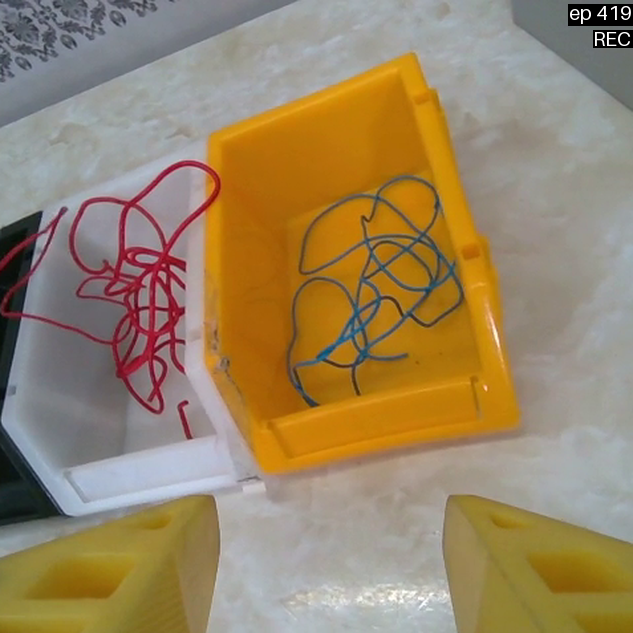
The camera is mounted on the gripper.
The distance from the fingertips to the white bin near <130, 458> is 0.20 metres.
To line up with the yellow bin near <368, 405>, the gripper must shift right.
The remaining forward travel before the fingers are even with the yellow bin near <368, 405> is 0.12 metres.
